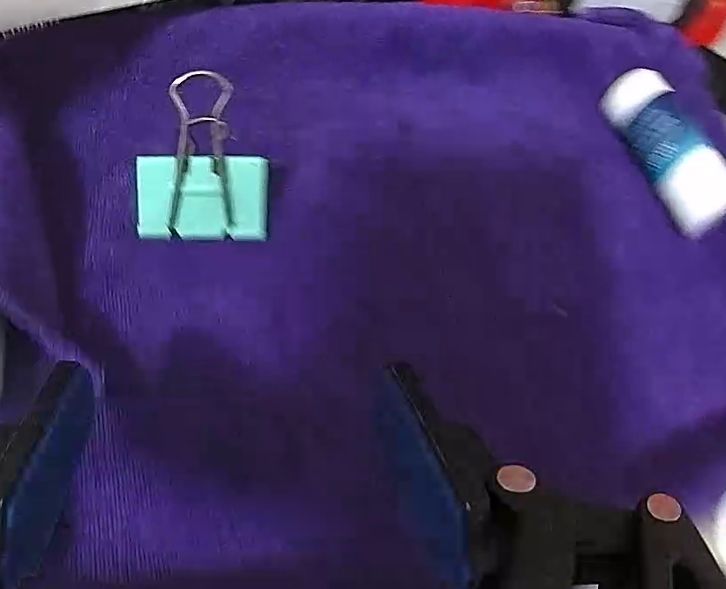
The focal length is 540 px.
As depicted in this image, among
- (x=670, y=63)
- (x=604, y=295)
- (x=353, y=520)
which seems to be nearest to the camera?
(x=353, y=520)

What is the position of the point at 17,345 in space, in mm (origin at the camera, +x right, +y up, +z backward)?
(-97, -17, -132)

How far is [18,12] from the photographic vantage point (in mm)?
131

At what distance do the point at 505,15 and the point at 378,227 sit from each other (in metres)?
0.120

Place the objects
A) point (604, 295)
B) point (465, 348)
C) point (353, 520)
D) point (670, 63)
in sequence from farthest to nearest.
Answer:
point (670, 63) > point (604, 295) > point (465, 348) > point (353, 520)

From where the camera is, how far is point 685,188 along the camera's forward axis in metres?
0.187

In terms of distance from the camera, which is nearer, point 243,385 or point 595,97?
point 243,385

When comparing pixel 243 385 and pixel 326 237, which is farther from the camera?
pixel 326 237

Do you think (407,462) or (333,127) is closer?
(407,462)

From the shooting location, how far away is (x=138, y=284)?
154 mm

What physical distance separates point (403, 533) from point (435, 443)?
66 millimetres

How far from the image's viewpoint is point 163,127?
176 mm

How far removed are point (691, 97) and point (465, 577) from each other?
24.3 cm

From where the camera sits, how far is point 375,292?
0.171 m

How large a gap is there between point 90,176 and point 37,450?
116 millimetres

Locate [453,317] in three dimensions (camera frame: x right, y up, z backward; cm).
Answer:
(2.9, -0.8, -17.3)

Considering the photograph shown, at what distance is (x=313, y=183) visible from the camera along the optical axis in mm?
183

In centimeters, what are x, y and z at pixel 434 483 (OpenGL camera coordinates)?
(1.3, -3.1, -8.6)

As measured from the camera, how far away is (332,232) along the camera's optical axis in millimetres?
176

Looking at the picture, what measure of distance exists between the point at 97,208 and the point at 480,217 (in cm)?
13.3

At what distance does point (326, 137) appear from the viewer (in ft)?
0.630

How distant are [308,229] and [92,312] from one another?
0.241 ft

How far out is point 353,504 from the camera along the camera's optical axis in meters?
0.143
